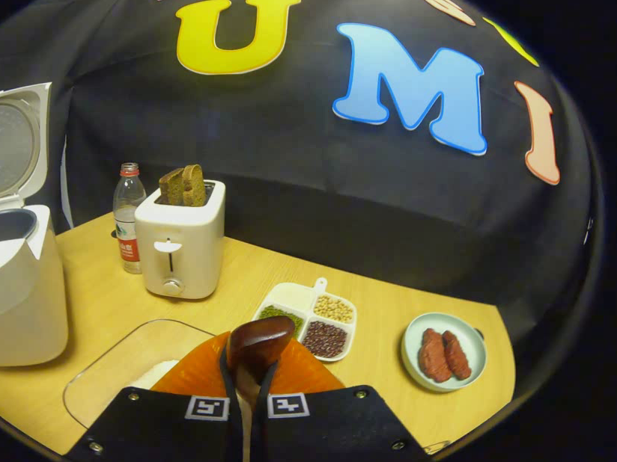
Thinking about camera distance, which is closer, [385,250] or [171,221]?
[171,221]

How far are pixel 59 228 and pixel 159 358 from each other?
2.208ft

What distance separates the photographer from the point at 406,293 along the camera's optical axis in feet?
1.700

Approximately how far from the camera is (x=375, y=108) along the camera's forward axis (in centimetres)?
41.6

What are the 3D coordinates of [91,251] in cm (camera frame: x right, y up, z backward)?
(-47.4, -5.5, -37.1)

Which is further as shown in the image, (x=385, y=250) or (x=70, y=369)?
(x=385, y=250)

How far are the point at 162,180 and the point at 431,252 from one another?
56.8 centimetres

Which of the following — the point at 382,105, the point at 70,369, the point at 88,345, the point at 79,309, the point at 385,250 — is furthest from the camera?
the point at 385,250

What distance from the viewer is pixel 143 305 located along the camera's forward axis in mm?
304

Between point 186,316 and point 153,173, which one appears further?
point 153,173

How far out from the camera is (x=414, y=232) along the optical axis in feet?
1.644

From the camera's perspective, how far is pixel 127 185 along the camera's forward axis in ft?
0.927

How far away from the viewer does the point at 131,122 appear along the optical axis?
1.496 feet

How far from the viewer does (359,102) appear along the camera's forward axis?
415 millimetres

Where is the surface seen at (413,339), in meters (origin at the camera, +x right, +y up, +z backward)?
(0.207, -0.217, -0.369)

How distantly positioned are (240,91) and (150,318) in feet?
1.758

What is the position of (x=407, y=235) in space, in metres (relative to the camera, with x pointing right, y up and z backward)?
(0.225, -0.012, -0.507)

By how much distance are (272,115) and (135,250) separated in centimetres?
41.0

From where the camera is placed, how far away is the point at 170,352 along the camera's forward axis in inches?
9.64

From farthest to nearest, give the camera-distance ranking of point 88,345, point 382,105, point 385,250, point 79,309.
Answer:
point 385,250
point 382,105
point 79,309
point 88,345

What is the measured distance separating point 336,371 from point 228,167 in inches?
19.88

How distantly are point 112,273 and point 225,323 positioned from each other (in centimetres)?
25.5

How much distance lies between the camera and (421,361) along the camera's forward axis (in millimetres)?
314
